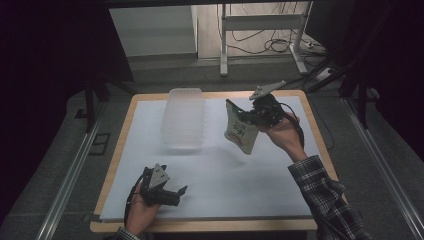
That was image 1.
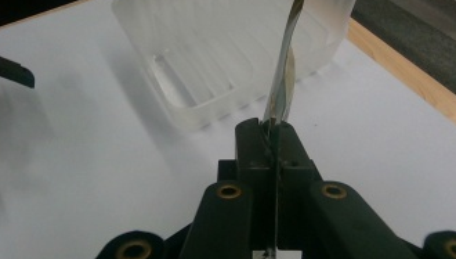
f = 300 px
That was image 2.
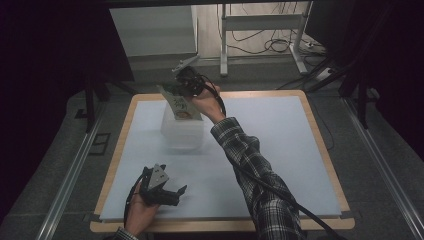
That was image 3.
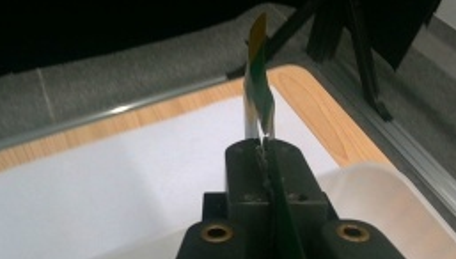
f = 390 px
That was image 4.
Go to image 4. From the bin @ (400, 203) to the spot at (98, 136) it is 27.8 cm.
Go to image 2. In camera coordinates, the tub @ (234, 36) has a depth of 39.7 cm.
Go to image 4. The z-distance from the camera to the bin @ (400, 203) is 24.2 cm.
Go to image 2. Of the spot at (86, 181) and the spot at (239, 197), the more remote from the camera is the spot at (86, 181).
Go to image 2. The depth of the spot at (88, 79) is 36.6 cm.
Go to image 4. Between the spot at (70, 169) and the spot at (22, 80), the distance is 108.7 cm.
